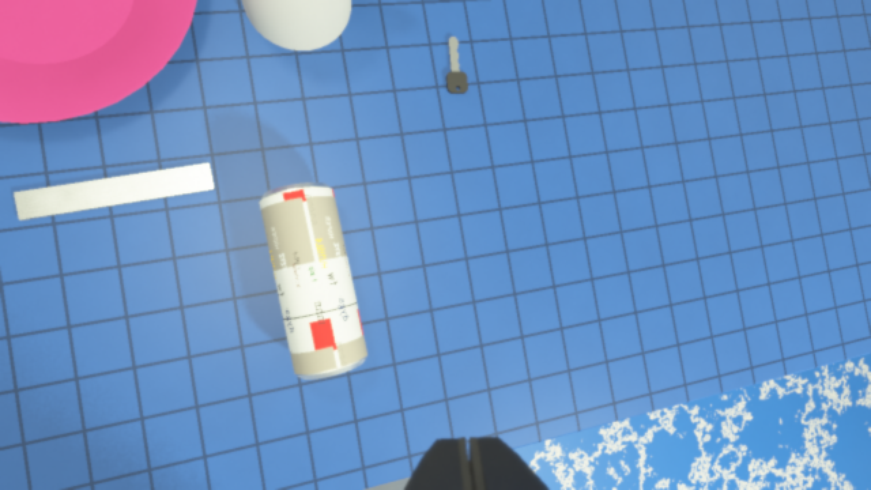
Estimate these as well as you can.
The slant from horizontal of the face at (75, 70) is 19°.
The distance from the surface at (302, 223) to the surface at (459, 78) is 7.4 in.
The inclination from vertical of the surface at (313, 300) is 86°.
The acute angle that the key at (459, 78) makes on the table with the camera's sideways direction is 85°.
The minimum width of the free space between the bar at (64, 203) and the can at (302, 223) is 1.7 in.
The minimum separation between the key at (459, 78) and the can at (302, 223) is 5.3 in.
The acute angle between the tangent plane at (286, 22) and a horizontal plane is 90°.
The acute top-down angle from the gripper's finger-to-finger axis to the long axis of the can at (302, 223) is 79°.
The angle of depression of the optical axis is 78°.
